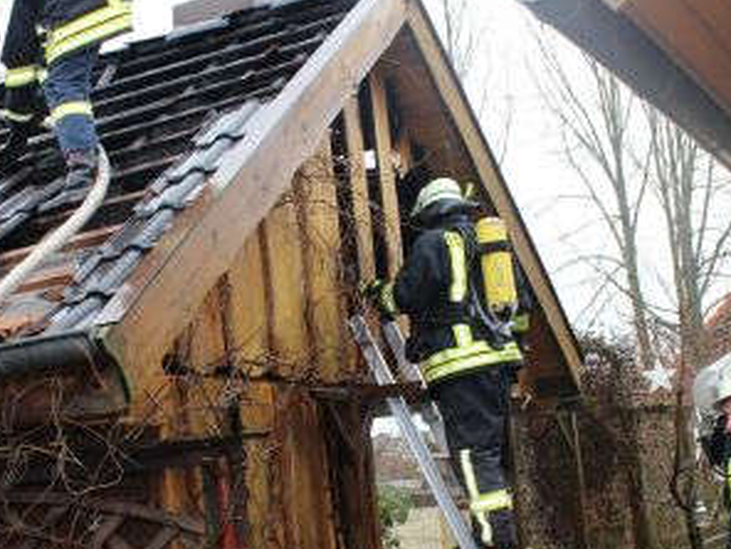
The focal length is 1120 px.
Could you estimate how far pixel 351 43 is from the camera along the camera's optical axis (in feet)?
22.2

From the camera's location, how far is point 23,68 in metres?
5.98

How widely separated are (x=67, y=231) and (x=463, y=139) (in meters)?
4.63

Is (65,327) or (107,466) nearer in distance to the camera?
(65,327)

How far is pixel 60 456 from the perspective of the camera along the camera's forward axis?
15.6 feet

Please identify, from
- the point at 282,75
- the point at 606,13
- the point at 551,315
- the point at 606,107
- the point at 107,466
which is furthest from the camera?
the point at 606,107

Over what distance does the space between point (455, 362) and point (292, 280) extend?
1.26 m

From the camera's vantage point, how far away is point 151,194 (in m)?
5.26

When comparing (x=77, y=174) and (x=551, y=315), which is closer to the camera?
(x=77, y=174)

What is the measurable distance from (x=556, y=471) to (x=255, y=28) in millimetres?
6442

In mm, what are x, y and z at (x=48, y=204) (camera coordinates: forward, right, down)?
(5558, -1585, -350)

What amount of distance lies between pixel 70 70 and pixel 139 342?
1741 millimetres

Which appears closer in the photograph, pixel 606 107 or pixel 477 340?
pixel 477 340

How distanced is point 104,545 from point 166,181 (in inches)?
68.4

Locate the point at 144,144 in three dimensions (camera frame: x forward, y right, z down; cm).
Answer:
(606, -120, -70)

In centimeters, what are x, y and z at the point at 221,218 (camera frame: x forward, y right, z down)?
(514, -67, -25)

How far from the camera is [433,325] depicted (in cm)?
668

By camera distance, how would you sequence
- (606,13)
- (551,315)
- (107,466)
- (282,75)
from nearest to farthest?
(606,13) < (107,466) < (282,75) < (551,315)

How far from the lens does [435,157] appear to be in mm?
9107

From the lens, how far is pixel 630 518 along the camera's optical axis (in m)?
12.4

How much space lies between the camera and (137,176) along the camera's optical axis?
5654 millimetres

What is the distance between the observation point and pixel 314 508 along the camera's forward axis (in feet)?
22.5

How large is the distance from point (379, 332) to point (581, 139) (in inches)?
743
